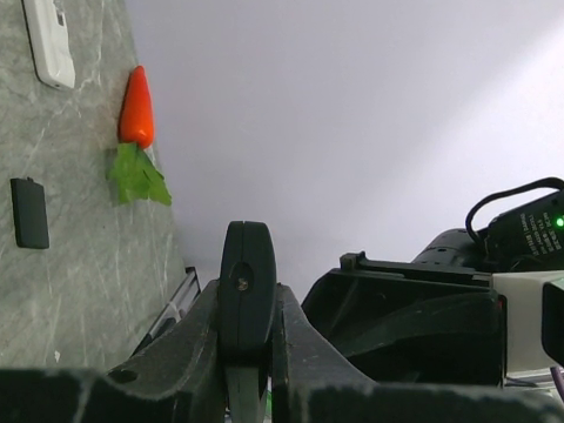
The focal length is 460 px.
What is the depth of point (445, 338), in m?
0.254
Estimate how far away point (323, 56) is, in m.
0.753
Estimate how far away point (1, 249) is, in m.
0.345
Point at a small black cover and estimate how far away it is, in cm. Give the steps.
Position in the image: (28, 194)
Endpoints: (26, 178), (33, 248)
Size in the image = √((33 − 26)² + (248 − 178)²) = 70 px
True size ≈ 5.9 cm
Depth = focal length × true size / size in the image = 460 × 5.9 / 70 = 38.8 cm
